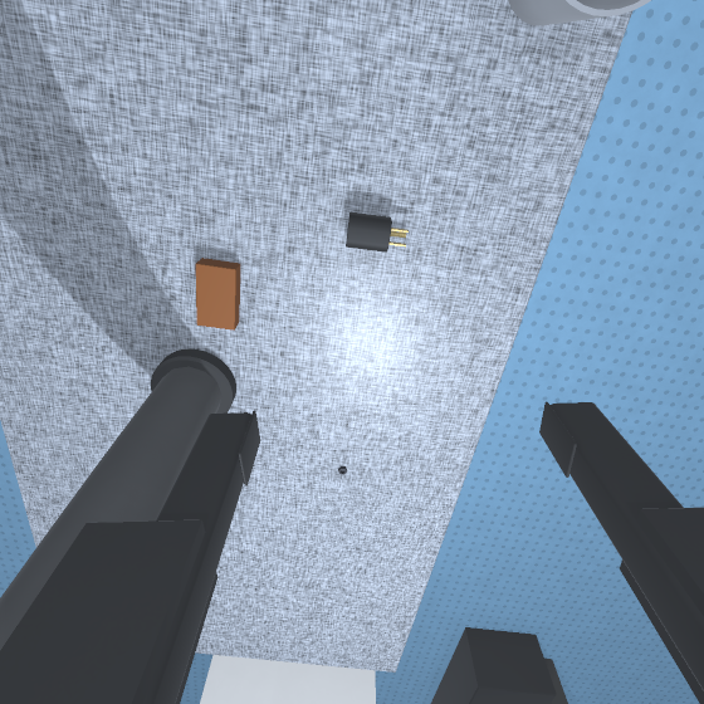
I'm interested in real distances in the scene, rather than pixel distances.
What's the length of the vector from the point at x=576, y=469 to the point at x=18, y=302?
0.538 m
the charger @ x=372, y=233 further from lens than the point at x=185, y=311
Yes or no?
no
Give me the range from the camera to the block @ x=218, y=293.
0.425 m
The point at x=453, y=646 and the point at x=18, y=302: which one is nearer to the camera?
the point at x=18, y=302
The point at x=10, y=420 nearer to the lens than the point at x=576, y=469? Yes or no?
no
Is the point at x=522, y=560 or the point at x=274, y=72 the nearer one?
the point at x=274, y=72
